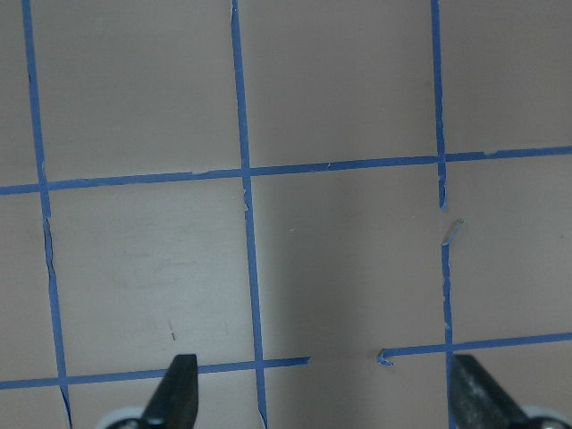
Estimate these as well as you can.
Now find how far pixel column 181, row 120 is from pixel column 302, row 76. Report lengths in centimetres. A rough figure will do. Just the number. 15
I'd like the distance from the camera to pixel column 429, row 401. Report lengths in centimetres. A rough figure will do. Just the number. 53
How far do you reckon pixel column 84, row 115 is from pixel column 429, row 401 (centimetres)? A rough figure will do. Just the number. 56
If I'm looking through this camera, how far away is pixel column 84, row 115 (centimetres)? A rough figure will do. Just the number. 49
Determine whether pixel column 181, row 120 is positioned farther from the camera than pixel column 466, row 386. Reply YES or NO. YES.
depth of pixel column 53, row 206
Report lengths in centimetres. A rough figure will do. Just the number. 49
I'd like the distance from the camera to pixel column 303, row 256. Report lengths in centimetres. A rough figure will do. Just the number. 51
